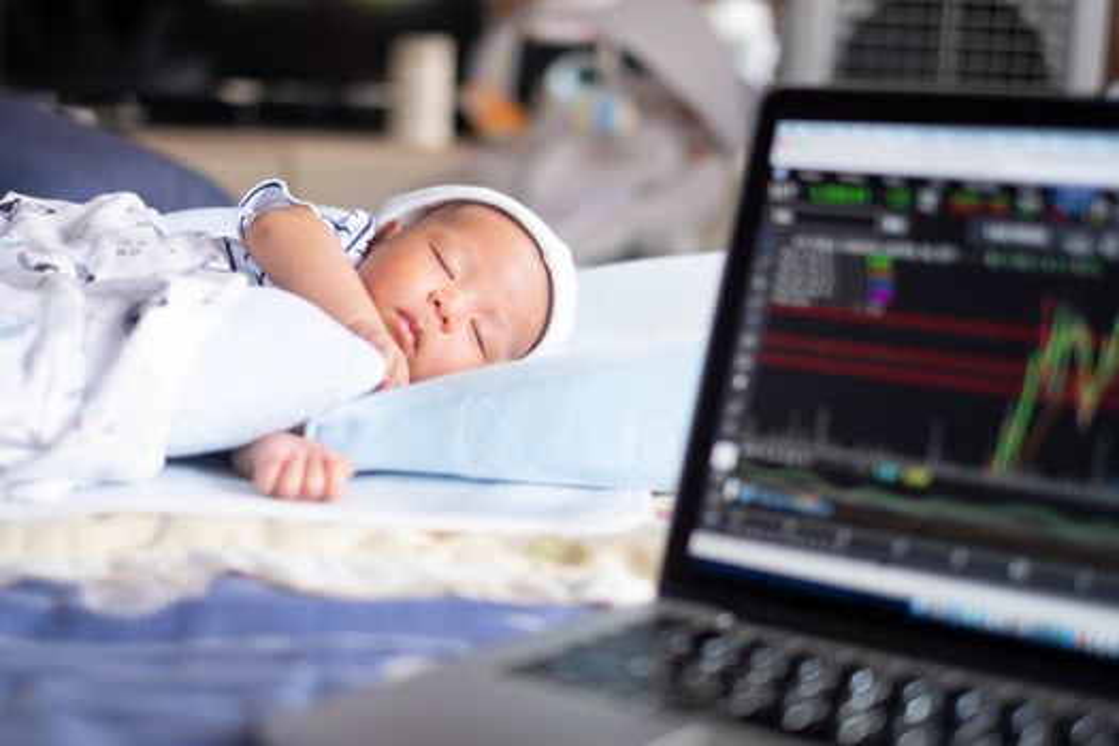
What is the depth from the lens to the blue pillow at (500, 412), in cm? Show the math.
Opposite edges: (306, 428), (683, 454)
True size across the line of sight: about 18.0 cm
Size in the image = sqrt((683 - 306)^2 + (454 - 428)^2) = 378 px
Focal length: about 2360 px
Depth = focal length * true size / size in the image = 2360 * 18.0 / 378 = 112.4 cm
